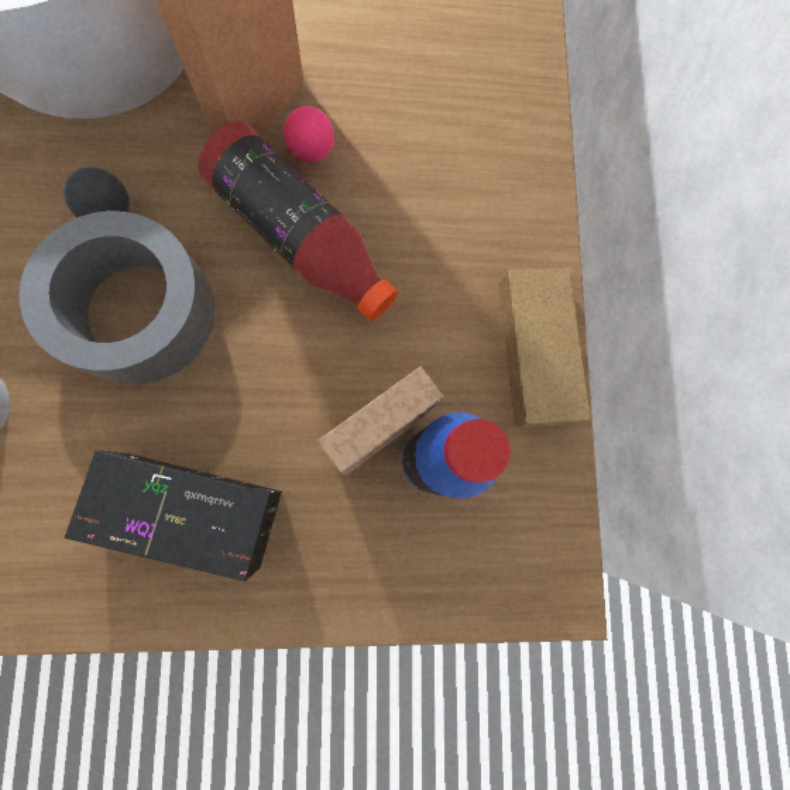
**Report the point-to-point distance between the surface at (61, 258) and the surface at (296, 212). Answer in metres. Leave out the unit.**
0.16

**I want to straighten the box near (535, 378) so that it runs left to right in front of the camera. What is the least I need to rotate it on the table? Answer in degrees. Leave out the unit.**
86

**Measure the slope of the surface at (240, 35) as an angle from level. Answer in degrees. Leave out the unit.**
90

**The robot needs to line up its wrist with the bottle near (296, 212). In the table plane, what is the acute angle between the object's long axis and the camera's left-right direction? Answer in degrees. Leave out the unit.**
45

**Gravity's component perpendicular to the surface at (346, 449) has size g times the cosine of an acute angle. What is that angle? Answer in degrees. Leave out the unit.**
0

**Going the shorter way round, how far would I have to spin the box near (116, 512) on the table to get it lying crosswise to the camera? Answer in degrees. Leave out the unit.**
14

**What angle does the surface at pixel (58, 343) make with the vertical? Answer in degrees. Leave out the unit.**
90

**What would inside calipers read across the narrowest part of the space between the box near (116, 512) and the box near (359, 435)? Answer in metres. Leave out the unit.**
0.04

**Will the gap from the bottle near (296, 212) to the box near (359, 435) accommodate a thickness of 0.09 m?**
No

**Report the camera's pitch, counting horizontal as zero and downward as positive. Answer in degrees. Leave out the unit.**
79

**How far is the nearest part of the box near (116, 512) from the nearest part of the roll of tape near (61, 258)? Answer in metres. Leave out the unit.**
0.05

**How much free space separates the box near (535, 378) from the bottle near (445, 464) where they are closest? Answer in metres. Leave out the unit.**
0.05

